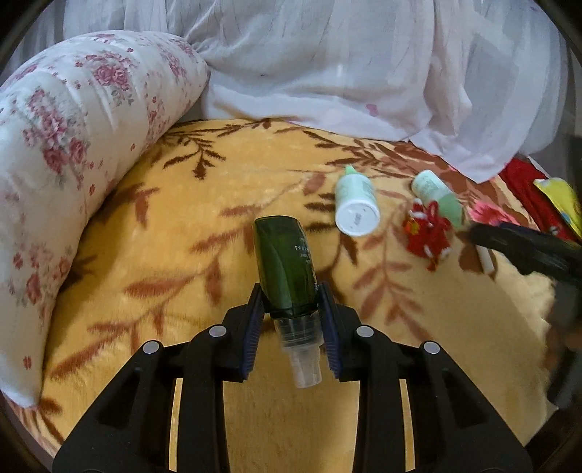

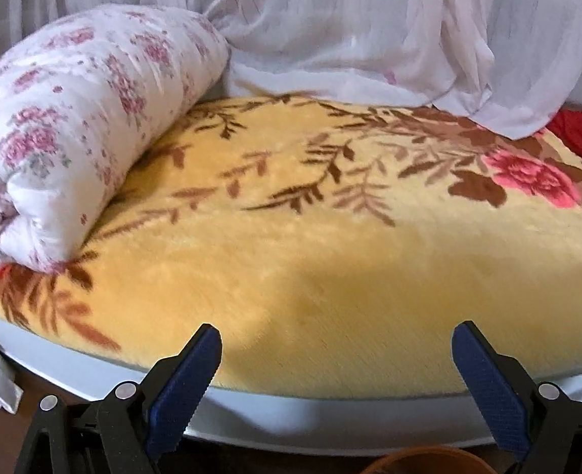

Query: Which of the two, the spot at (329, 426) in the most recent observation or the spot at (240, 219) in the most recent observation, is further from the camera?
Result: My answer is the spot at (329, 426) in the most recent observation.
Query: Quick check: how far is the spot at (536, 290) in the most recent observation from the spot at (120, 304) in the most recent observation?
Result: Just about 354 mm.
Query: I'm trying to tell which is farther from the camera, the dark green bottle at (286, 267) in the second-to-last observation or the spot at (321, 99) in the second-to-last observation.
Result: The spot at (321, 99) in the second-to-last observation, by depth.
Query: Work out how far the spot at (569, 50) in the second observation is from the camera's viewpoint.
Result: Maybe 391 mm.
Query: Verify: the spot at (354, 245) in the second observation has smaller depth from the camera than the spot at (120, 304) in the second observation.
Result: nope
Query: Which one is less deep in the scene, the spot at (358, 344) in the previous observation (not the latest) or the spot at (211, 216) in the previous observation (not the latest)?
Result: The spot at (358, 344) in the previous observation (not the latest) is the nearer one.
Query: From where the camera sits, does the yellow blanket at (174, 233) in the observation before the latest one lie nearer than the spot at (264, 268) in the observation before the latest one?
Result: nope
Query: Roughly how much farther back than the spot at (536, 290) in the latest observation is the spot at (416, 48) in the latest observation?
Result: 340 mm more distance.
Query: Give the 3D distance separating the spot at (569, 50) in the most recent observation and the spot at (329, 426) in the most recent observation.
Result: approx 903 mm
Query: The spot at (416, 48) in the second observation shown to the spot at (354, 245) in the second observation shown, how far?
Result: Somewhere around 535 mm.
